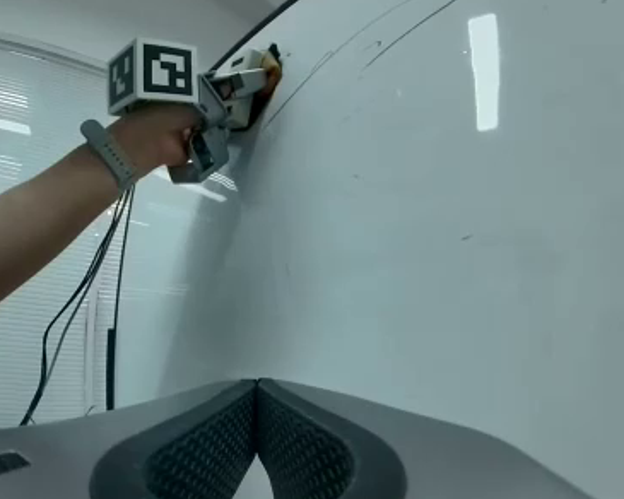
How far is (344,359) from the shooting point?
0.643 ft

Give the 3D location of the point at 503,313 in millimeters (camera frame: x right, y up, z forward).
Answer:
(117, -38, 141)

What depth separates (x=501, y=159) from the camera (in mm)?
153

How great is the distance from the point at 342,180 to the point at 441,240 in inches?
3.90

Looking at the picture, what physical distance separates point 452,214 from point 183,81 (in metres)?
0.271

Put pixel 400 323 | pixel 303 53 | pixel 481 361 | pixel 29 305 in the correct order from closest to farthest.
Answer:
1. pixel 481 361
2. pixel 400 323
3. pixel 303 53
4. pixel 29 305

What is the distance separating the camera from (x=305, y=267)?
0.770ft

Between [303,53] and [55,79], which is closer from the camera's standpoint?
[303,53]

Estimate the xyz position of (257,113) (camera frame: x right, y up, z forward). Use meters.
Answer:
(-0.071, 0.189, 0.326)

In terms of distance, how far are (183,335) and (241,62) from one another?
406mm

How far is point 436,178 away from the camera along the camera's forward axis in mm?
179

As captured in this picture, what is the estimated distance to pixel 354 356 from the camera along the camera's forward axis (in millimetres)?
192

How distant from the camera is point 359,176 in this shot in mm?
217

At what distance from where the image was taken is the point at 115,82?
19.2cm

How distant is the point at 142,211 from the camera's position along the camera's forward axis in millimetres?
560

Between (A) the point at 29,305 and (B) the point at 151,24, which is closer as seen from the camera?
(A) the point at 29,305

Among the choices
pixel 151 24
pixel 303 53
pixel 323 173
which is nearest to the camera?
pixel 323 173

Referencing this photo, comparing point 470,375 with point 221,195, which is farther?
point 221,195

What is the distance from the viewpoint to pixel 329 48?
26.5 cm

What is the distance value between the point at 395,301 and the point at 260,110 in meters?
0.297

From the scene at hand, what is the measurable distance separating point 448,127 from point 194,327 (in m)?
0.368

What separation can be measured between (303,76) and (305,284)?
24.9 cm

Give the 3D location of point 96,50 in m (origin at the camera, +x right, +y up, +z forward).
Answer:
(-1.116, 1.101, 0.879)
